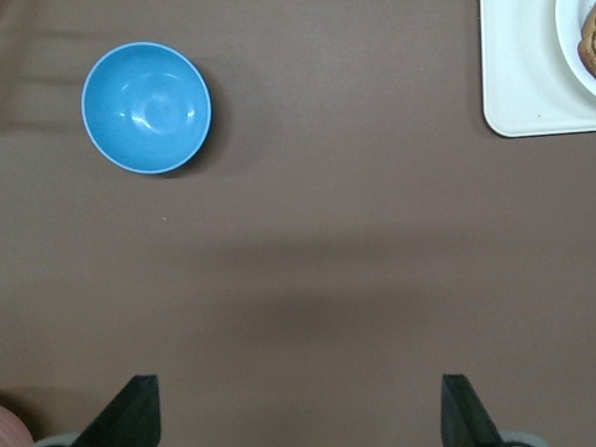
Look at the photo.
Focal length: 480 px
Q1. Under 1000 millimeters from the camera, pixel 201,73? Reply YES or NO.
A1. YES.

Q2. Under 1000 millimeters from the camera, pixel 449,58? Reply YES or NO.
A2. YES.

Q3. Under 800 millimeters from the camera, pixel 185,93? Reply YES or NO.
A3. YES.

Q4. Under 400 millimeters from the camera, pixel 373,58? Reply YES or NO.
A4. NO.

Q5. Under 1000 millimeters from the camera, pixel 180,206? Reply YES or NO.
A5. YES.

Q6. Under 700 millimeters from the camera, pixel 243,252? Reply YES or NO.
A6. YES.

